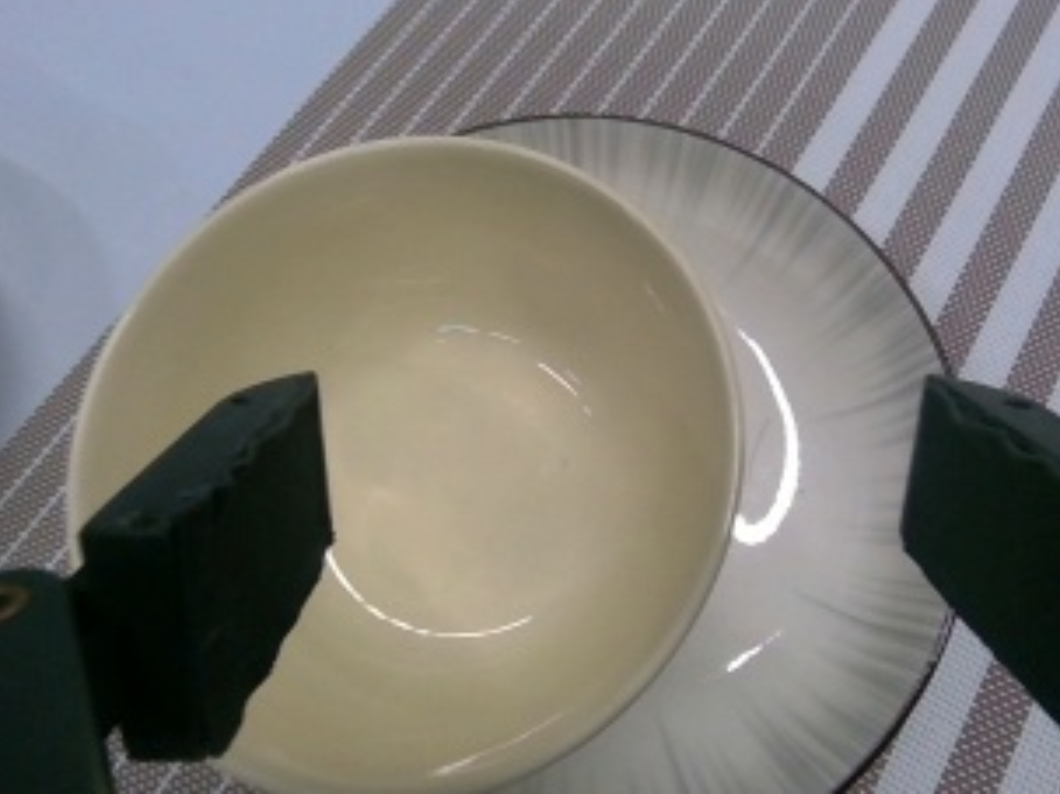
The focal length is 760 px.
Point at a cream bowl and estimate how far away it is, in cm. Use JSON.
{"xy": [428, 271], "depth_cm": 18.0}
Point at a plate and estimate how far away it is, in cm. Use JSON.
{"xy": [774, 708], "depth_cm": 16.7}
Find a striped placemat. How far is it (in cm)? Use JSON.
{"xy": [1026, 103], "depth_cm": 23.5}
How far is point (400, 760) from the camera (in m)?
0.126
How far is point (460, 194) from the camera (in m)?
0.162
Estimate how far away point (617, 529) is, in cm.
19.2
